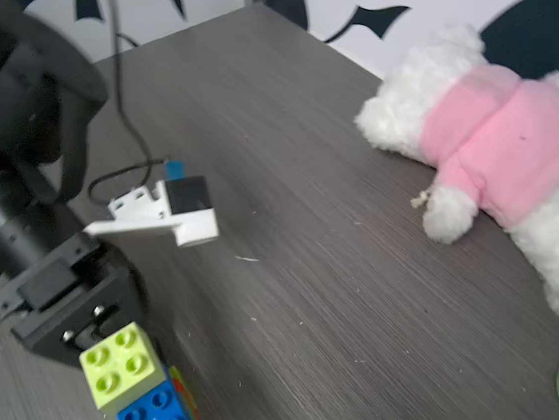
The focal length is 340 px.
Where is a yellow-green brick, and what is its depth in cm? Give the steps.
Location: (123, 370)
Edge pixels: (103, 339), (137, 398)
Apparent span = sqrt((137 - 103)**2 + (398 - 339)**2) = 68 px
True span ~ 3.5 cm
Distance = focal length * true span / apparent span = 340 * 3.5 / 68 = 17.5 cm
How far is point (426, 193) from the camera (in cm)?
36.5
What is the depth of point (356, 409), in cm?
26.1
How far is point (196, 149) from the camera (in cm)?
41.3
